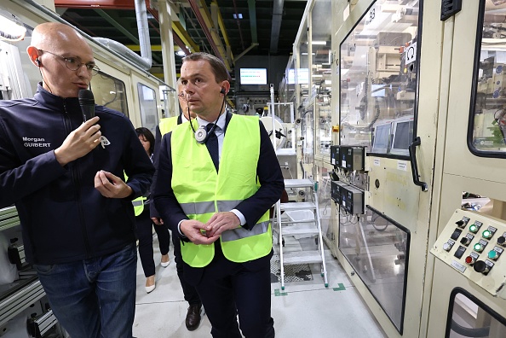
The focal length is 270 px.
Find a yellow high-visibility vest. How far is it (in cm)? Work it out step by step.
Position in the image: (220, 189)
Edges: (194, 120), (232, 260)
Size in pixels = √((232 − 194)² + (260 − 120)²) = 145 px
Real size ≈ 54.5 cm
Depth = focal length × real size / size in pixels = 270 × 54.5 / 145 = 101.5 cm
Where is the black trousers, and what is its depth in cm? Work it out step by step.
Position in the image: (179, 269)
Edges: (172, 236), (193, 304)
Size in pixels = √((193 − 172)² + (304 − 236)²) = 71 px
Real size ≈ 43.0 cm
Depth = focal length × real size / size in pixels = 270 × 43.0 / 71 = 163.5 cm
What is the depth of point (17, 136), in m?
0.884
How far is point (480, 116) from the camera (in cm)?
93.2
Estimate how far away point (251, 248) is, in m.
1.028
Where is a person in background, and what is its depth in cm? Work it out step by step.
Position in the image: (156, 218)
Edges: (178, 81), (190, 330)
Size in pixels = √((190 − 178)² + (330 − 81)²) = 249 px
Real size ≈ 151.5 cm
Depth = focal length × real size / size in pixels = 270 × 151.5 / 249 = 164.3 cm
